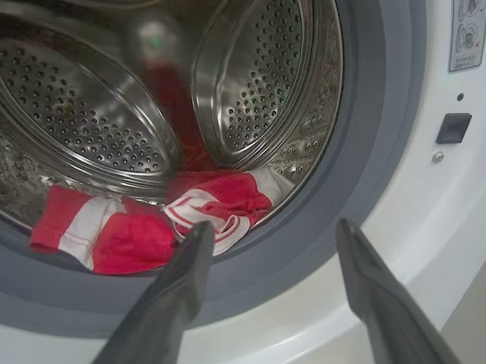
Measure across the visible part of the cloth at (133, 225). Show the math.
Actual size ~ 19.6 cm
Endpoints: (31, 235), (268, 212)
Size in pixels = sqrt((268 - 31)**2 + (235 - 212)**2) = 238 px
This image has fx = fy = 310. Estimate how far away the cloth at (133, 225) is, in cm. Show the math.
Distance = focal length * actual size / size in pixels = 310 * 19.6 / 238 = 25.5 cm
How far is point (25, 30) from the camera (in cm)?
36.9
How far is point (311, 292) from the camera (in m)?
0.27
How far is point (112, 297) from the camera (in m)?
0.24
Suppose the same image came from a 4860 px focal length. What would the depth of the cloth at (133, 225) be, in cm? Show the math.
Distance = focal length * actual size / size in pixels = 4860 * 19.6 / 238 = 400.2 cm
